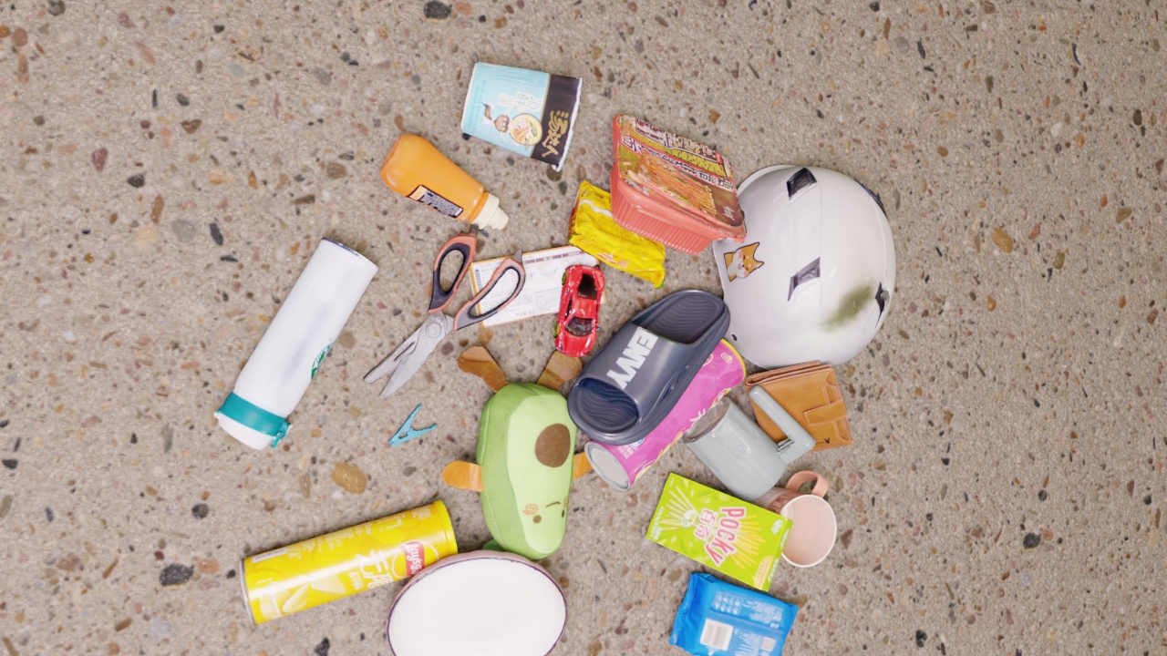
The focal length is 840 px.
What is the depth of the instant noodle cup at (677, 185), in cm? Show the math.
Edge pixels: (610, 174), (745, 227)
True size: about 16.8 cm
Size in the image = sqrt((745 - 610)^2 + (227 - 174)^2) = 145 px
Depth = focal length * true size / size in the image = 840 * 16.8 / 145 = 97.3 cm
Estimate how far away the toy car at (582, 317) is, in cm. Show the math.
Edge pixels: (587, 265), (573, 357)
True size: about 10.6 cm
Size in the image = sqrt((587 - 573)^2 + (357 - 265)^2) = 93 px
Depth = focal length * true size / size in the image = 840 * 10.6 / 93 = 95.7 cm
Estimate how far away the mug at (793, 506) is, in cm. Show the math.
Edge pixels: (786, 482), (825, 558)
True size: about 10.4 cm
Size in the image = sqrt((825 - 786)^2 + (558 - 482)^2) = 85 px
Depth = focal length * true size / size in the image = 840 * 10.4 / 85 = 102.8 cm
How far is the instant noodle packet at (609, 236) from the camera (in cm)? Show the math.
Edge pixels: (571, 217), (665, 270)
True size: about 12.7 cm
Size in the image = sqrt((665 - 571)^2 + (270 - 217)^2) = 108 px
Depth = focal length * true size / size in the image = 840 * 12.7 / 108 = 98.8 cm
